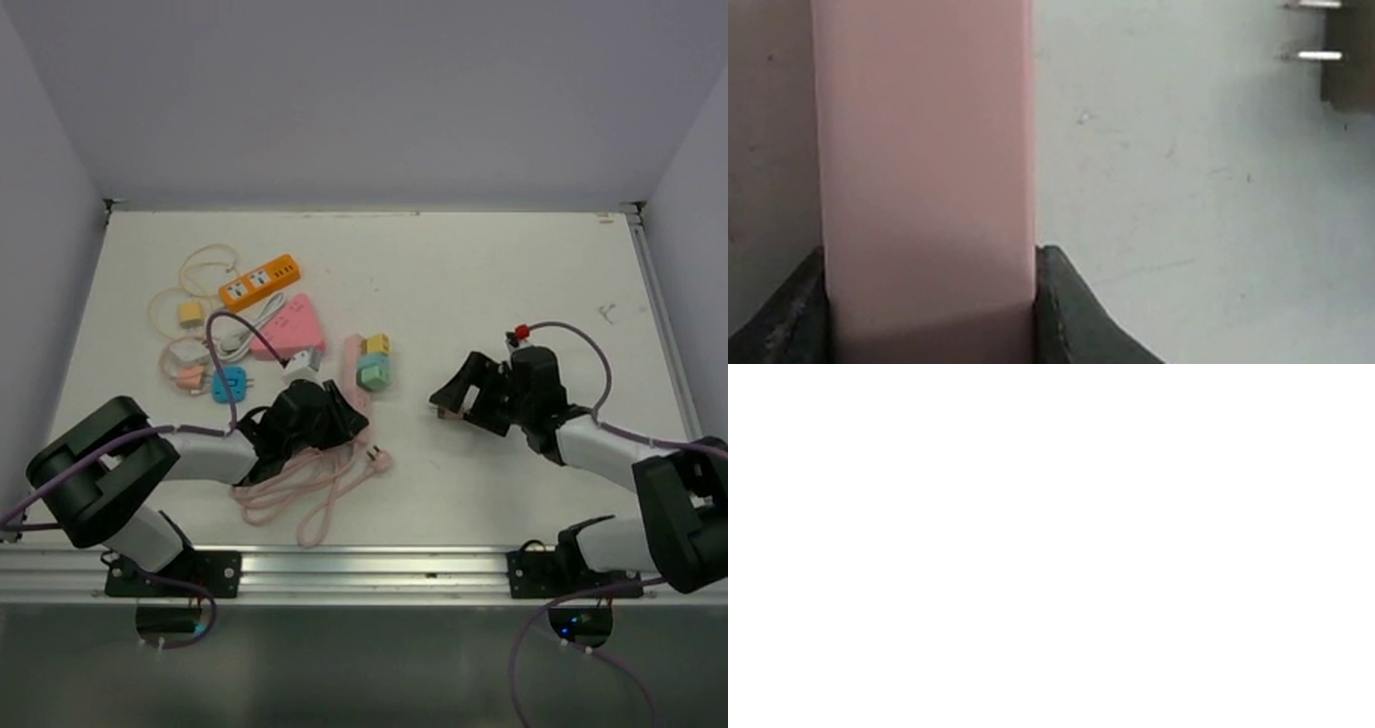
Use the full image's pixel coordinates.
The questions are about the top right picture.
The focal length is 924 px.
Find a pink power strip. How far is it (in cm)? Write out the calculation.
Pixel: (910, 10)
Edge pixels: (817, 66), (1031, 54)
Span in pixels = sqrt((1031 - 817)**2 + (66 - 54)**2) = 214 px
Physical span ~ 2.6 cm
Depth = focal length * physical span / span in pixels = 924 * 2.6 / 214 = 11.2 cm
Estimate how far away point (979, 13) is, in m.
0.111
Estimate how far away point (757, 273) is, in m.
0.144
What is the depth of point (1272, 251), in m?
0.236
